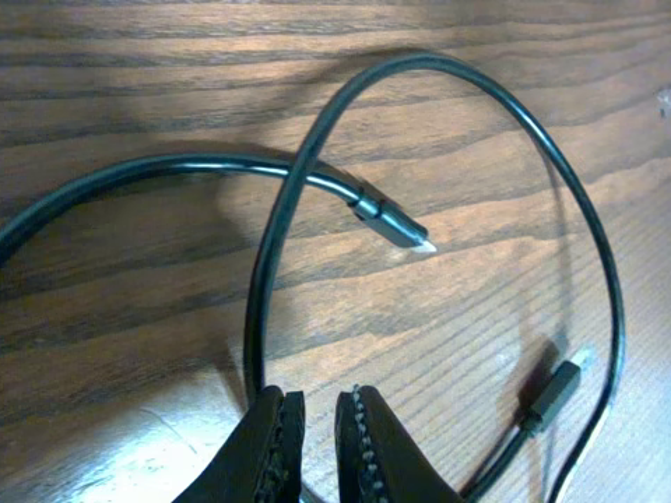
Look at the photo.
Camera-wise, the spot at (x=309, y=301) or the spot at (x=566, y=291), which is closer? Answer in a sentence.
Of the spot at (x=309, y=301) and the spot at (x=566, y=291), the one in front from the camera's view is the spot at (x=309, y=301).
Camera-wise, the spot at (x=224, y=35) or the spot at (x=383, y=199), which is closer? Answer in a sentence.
Of the spot at (x=224, y=35) and the spot at (x=383, y=199), the one in front from the camera's view is the spot at (x=224, y=35).
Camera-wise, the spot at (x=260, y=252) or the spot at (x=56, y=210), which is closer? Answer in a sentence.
Of the spot at (x=260, y=252) and the spot at (x=56, y=210), the one in front from the camera's view is the spot at (x=56, y=210).
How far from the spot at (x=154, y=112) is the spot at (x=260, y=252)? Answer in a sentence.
From the spot at (x=260, y=252) to the spot at (x=154, y=112) it is 3.9 cm.
